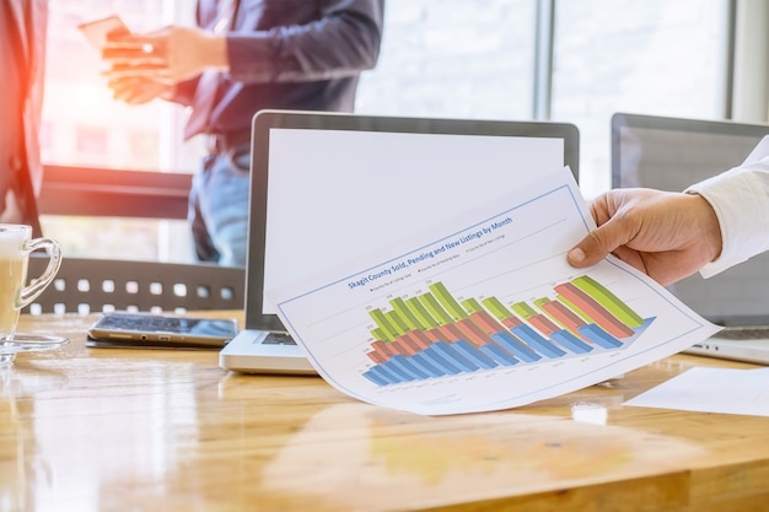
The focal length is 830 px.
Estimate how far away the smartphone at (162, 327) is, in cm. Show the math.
Opposite edges: (92, 325), (235, 335)
Actual size across the view ≈ 15.8 cm
Apparent size = √((235 - 92)² + (335 - 325)²) = 143 px
Distance from the camera = focal length · actual size / apparent size = 830 · 15.8 / 143 = 91.7 cm
